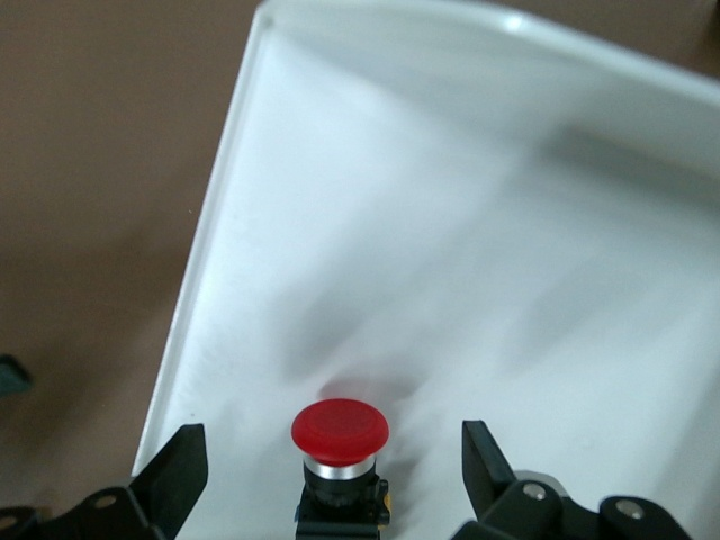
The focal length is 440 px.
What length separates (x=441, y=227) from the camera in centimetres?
18.0

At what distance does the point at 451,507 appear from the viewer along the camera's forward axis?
0.669 ft

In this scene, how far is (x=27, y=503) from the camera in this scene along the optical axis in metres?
0.37

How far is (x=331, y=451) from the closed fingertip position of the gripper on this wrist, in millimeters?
9

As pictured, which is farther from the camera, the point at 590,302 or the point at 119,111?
the point at 119,111

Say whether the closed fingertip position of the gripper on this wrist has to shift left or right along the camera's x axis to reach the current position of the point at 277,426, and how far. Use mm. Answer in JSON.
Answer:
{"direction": "left", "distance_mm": 28}

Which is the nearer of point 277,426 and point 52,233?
point 277,426

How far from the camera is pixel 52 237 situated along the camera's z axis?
1.078 ft

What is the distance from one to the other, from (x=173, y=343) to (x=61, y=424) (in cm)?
25.6

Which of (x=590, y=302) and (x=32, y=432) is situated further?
(x=32, y=432)

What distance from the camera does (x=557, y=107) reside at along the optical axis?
0.18 m

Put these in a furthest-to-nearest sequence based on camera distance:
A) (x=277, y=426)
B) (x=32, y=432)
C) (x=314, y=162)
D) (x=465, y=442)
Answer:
(x=32, y=432) > (x=277, y=426) > (x=314, y=162) > (x=465, y=442)

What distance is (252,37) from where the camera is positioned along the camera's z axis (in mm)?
167

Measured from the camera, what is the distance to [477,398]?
0.636ft

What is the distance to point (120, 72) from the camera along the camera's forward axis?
30.7 cm

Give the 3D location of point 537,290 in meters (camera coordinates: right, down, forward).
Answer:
(0.074, 0.008, 0.184)

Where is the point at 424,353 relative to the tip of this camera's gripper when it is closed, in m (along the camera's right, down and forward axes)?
(0.038, -0.024, 0.027)

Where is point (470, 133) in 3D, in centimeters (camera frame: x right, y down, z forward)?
(4.4, -5.6, 17.5)

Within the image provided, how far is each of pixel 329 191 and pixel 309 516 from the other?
0.13 meters

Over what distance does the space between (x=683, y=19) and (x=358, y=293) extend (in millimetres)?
309

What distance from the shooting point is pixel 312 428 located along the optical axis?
0.573 feet

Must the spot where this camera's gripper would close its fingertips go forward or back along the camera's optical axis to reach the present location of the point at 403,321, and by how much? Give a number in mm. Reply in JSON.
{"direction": "forward", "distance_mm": 24}

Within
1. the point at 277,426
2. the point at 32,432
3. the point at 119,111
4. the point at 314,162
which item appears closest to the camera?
the point at 314,162

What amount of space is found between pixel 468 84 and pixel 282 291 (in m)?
0.12

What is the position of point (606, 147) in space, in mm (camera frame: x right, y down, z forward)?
(102, -52, 180)

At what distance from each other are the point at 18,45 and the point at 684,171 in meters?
0.41

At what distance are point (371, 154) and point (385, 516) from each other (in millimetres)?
149
